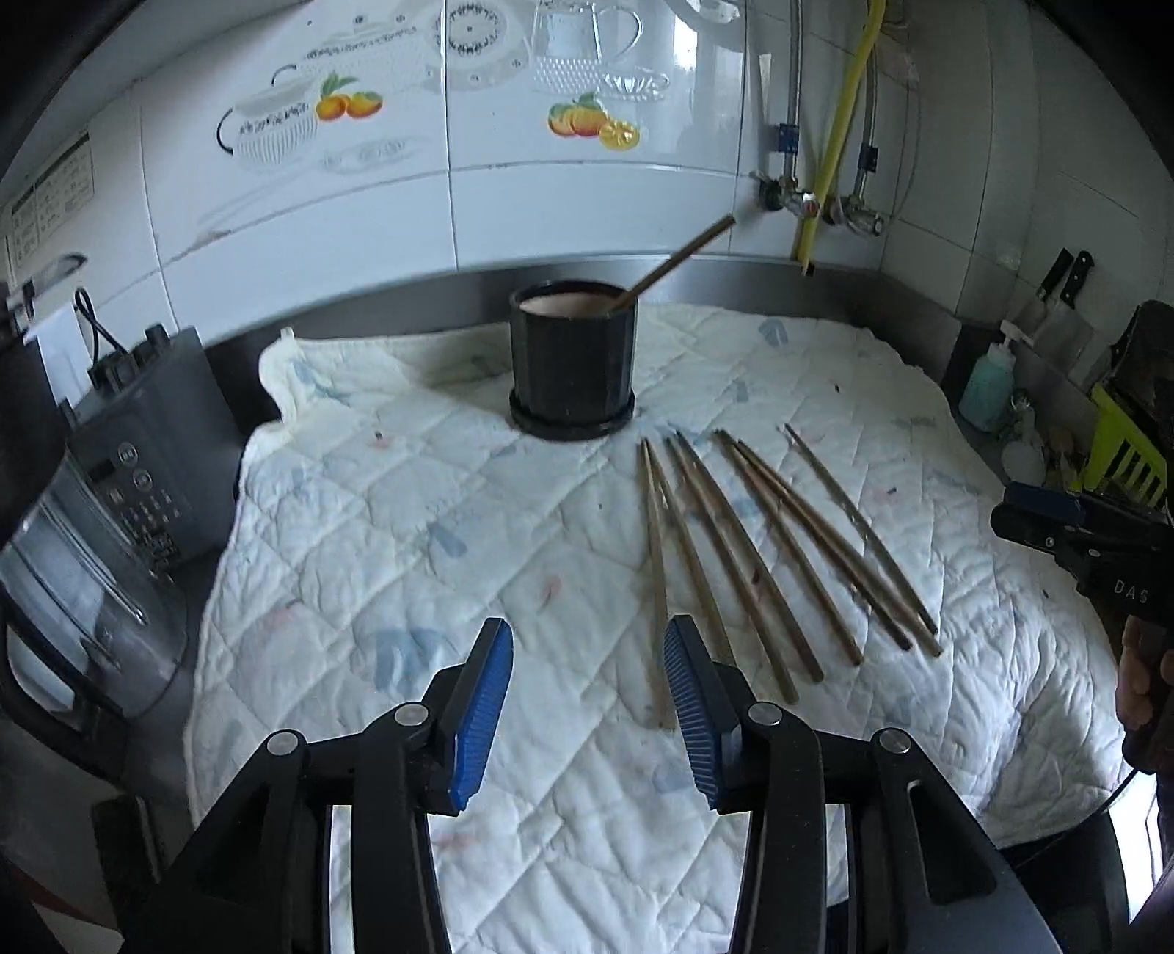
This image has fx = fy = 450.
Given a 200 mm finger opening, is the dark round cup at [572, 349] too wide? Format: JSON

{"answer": false}

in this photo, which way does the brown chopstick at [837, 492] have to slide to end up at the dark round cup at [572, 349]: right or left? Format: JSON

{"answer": "left"}

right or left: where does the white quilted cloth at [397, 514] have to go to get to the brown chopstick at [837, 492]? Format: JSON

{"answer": "right"}

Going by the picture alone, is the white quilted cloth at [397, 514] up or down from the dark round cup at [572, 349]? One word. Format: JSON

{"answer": "down"}

